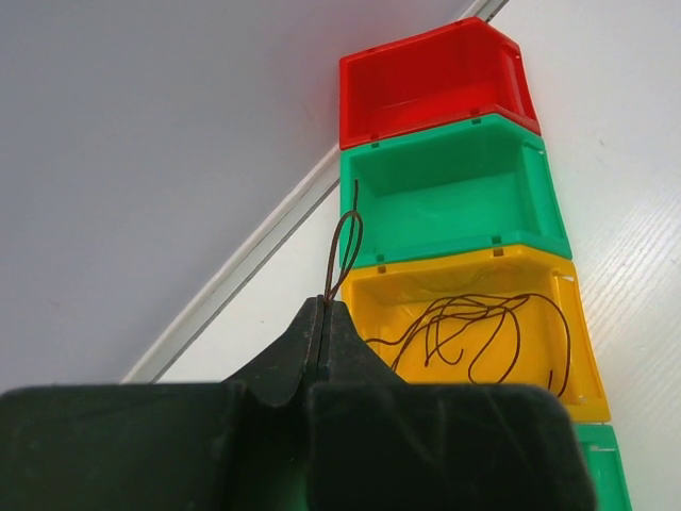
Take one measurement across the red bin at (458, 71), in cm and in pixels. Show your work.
Real span ≈ 17.9 cm
Opposite edges: (340, 88), (524, 74)
Span in pixels = √((524 − 340)² + (88 − 74)²) = 185 px
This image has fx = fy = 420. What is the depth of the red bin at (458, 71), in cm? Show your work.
Depth = focal length × real span ÷ span in pixels = 420 × 17.9 ÷ 185 = 40.6 cm
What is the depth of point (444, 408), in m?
0.032
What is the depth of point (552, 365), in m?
0.320
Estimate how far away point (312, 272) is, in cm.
44.1
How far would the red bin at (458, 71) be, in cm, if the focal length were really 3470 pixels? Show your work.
Depth = focal length × real span ÷ span in pixels = 3470 × 17.9 ÷ 185 = 335.7 cm
